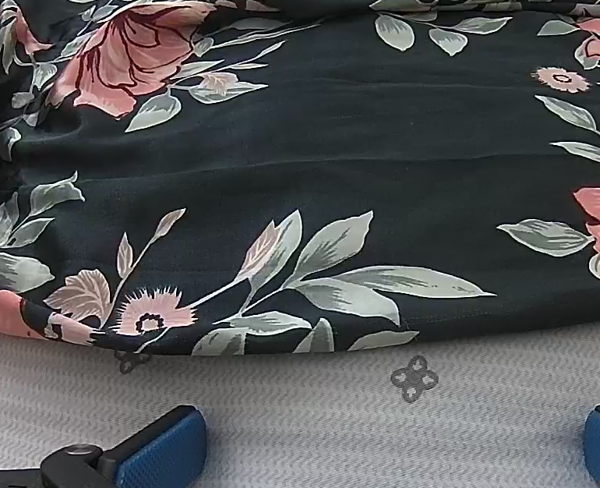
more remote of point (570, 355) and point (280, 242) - point (280, 242)
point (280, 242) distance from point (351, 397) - 5.9 centimeters
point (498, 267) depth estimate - 17.4 centimeters
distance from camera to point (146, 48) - 30.5 centimeters
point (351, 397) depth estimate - 15.2 centimeters
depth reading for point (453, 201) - 19.6 centimeters
